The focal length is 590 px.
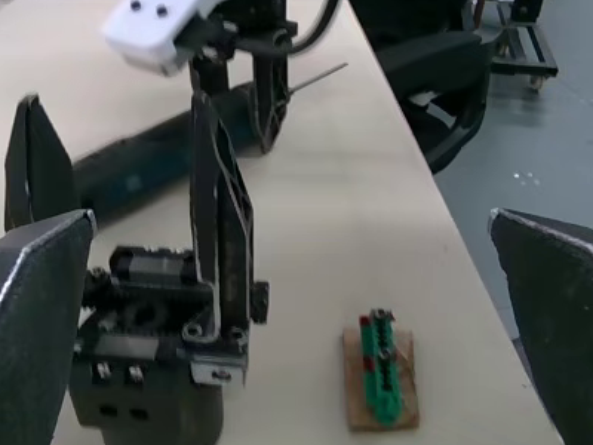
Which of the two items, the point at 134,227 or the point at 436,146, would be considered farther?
the point at 436,146

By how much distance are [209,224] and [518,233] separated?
0.09m

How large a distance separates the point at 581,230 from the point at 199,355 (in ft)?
0.41

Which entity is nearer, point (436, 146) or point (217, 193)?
point (217, 193)

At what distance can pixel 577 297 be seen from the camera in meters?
0.08

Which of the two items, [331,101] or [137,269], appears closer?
[137,269]

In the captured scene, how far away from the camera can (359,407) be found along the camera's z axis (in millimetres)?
239

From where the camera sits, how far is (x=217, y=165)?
159mm

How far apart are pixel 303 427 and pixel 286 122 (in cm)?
24.7

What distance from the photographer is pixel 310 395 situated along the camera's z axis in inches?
9.71

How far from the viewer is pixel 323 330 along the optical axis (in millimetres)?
274

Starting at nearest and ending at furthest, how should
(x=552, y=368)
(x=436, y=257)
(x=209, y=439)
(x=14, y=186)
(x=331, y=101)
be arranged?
1. (x=552, y=368)
2. (x=14, y=186)
3. (x=209, y=439)
4. (x=436, y=257)
5. (x=331, y=101)

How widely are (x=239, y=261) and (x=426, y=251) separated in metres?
0.17

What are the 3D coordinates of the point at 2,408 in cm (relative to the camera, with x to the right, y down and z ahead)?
(-3.3, 2.1, 6.4)

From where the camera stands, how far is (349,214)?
13.59 inches

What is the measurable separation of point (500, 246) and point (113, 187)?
0.841 feet

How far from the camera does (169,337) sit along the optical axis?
18.8 centimetres

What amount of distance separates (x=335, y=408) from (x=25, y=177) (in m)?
0.15

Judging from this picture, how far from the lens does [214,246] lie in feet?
0.55

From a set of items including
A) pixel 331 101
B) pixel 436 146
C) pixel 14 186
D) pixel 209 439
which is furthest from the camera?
pixel 436 146

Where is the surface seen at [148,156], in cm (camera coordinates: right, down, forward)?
(-8.5, -3.8, 33.3)

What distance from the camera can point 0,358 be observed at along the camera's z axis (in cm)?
6.4

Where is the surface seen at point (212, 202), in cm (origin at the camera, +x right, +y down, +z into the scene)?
(-2.3, -0.6, 16.1)
